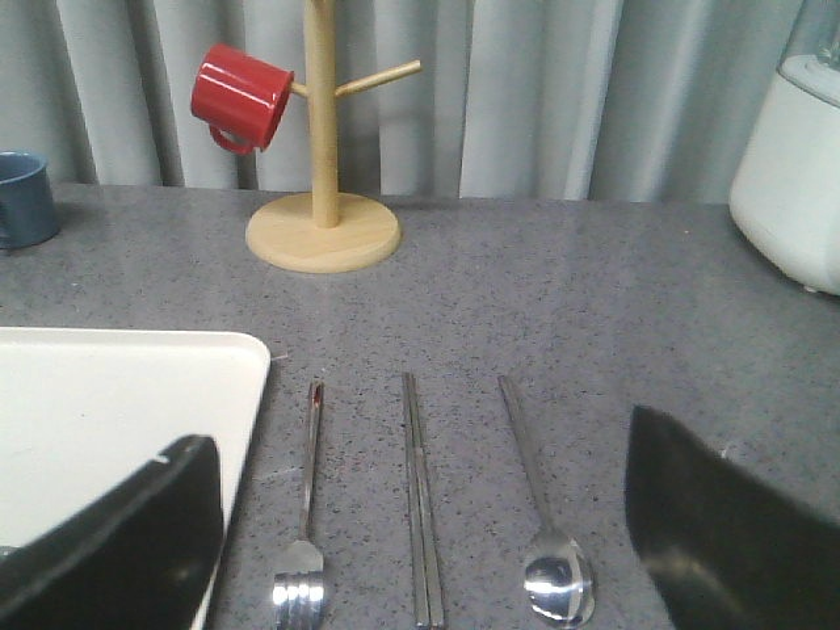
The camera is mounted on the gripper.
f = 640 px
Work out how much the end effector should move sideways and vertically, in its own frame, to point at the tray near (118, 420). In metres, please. left by 0.196 metres / down by 0.148 metres
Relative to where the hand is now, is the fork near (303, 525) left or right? left
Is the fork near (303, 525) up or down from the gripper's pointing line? down
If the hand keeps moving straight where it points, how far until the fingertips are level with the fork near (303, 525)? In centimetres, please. 19.3 centimetres
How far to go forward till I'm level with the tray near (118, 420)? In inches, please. 10.4 inches
